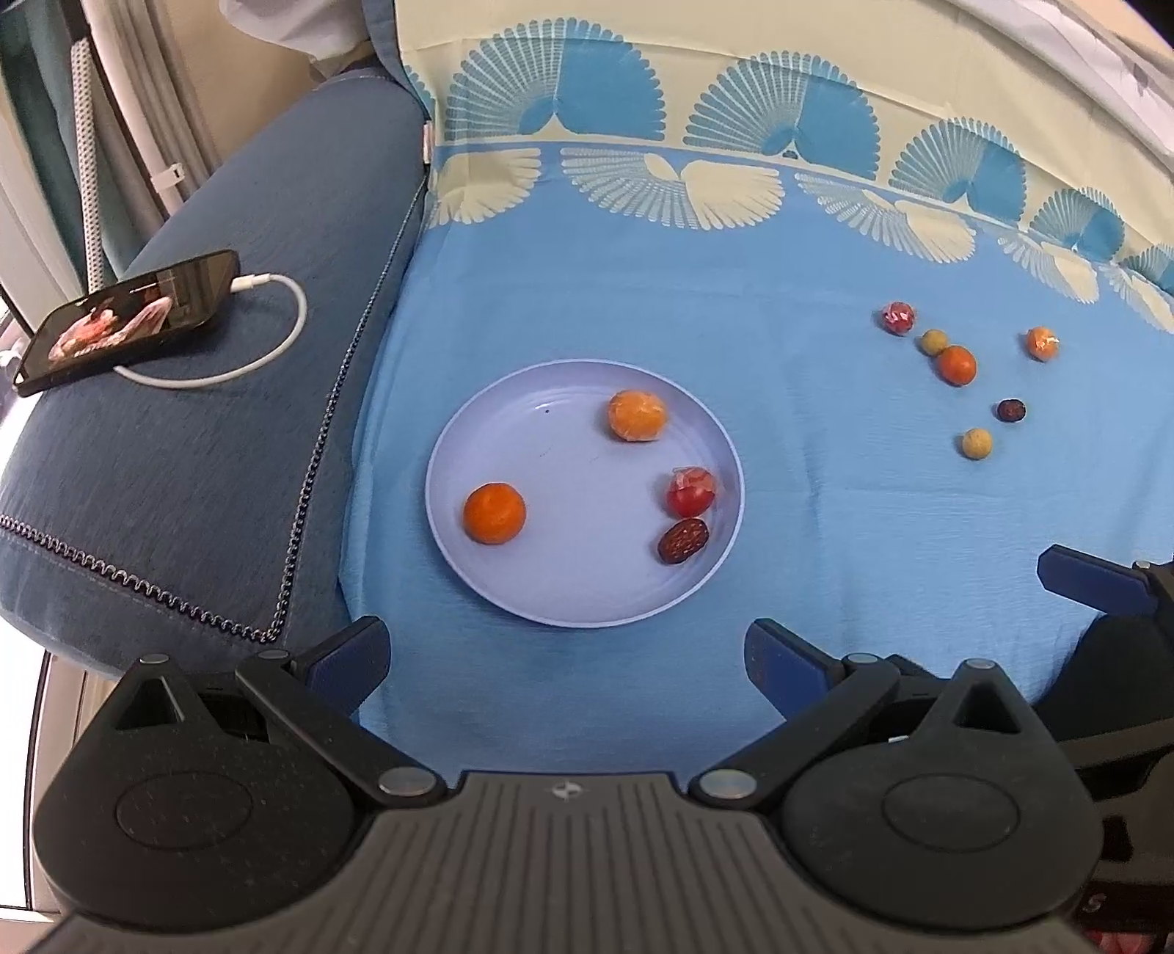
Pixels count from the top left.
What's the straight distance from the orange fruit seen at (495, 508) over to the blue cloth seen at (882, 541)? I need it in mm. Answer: Roughly 260 mm in a straight line.
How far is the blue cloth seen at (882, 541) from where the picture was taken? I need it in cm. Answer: Approximately 33.0 cm.
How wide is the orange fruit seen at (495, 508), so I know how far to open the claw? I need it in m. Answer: My estimate is 0.037 m.
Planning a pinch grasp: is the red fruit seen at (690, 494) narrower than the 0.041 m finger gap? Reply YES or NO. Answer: YES
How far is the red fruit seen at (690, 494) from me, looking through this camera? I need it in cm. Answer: Depth: 33.1 cm.
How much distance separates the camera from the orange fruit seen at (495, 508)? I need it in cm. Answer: 31.9 cm.
